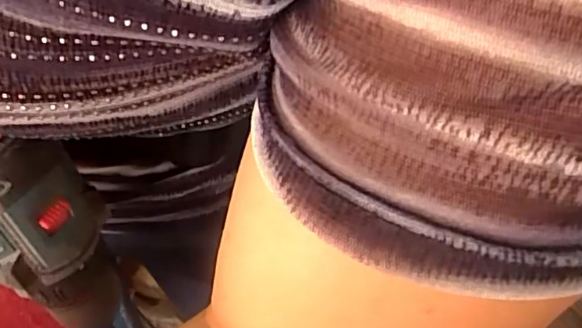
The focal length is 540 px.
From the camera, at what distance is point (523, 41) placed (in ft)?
0.298

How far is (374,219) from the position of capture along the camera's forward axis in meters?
0.112

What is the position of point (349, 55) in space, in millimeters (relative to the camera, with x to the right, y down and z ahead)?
(11, -20, 110)

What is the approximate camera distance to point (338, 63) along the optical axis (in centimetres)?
11.1

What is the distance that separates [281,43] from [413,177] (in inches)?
1.68

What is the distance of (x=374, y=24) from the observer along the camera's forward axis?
4.13 inches

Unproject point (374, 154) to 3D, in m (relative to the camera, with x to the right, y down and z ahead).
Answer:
(0.016, -0.002, 0.110)

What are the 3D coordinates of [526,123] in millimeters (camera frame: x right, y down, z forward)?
(39, -6, 96)

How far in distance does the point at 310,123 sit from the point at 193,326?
0.350 feet

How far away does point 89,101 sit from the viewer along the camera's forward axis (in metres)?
0.147

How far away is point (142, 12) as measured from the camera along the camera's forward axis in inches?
4.43

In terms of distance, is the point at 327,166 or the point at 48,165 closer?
the point at 327,166

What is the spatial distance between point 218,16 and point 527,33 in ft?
0.186

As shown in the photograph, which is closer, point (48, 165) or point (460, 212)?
point (460, 212)

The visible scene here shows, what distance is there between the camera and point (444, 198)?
0.106 metres

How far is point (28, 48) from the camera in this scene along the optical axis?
12.2cm

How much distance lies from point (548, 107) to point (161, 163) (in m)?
0.243

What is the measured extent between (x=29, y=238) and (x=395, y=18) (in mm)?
170

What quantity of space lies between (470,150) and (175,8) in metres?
0.063

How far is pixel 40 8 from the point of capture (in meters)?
0.112
